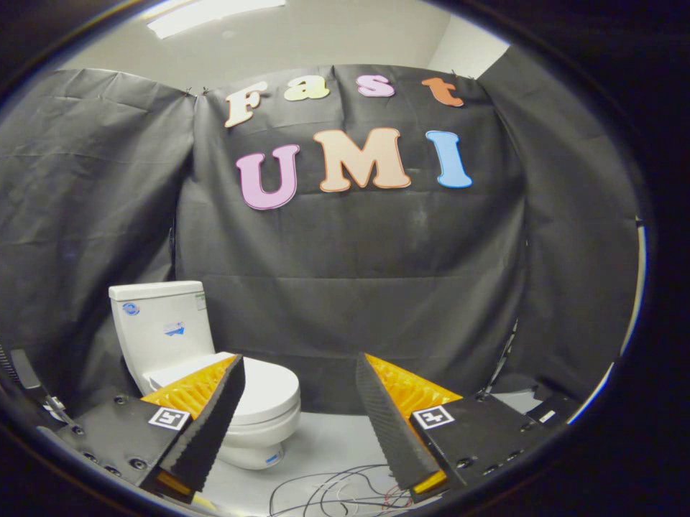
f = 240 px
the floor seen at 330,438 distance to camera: 0.59 m.
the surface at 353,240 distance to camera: 0.88 m.
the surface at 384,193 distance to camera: 0.85 m.
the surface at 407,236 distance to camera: 0.86 m.
